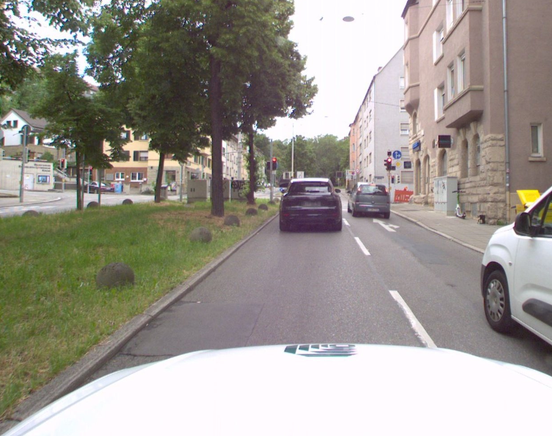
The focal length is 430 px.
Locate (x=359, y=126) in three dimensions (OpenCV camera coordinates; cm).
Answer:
(1325, -1414, 6562)

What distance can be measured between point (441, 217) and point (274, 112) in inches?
330

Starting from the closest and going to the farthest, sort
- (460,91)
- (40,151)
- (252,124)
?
(460,91) → (252,124) → (40,151)

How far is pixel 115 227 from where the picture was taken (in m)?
11.3

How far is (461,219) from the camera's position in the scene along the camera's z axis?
669 inches

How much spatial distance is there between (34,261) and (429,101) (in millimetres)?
22995

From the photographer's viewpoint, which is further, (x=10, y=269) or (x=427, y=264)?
(x=427, y=264)

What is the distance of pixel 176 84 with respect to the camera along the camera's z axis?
1528 centimetres

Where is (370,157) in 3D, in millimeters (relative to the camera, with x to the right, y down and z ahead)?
(12379, -7805, 54523)

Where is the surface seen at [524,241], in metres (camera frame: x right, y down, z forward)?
(2.42, 0.22, 4.04)

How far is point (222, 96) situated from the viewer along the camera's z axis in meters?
14.2

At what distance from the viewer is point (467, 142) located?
18.7 metres

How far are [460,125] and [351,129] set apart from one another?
5923cm

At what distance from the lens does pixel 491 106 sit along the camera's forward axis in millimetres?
15438

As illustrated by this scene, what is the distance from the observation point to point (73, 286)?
591cm

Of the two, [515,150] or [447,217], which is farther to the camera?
[447,217]

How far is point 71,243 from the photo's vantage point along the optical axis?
850 cm

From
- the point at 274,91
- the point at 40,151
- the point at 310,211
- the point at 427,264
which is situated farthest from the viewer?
the point at 40,151

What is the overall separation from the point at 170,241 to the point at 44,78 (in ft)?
15.1

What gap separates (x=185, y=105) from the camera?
15.5 m

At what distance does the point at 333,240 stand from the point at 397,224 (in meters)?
6.32

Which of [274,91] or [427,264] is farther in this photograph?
[274,91]

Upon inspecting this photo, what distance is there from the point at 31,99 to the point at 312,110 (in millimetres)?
11957
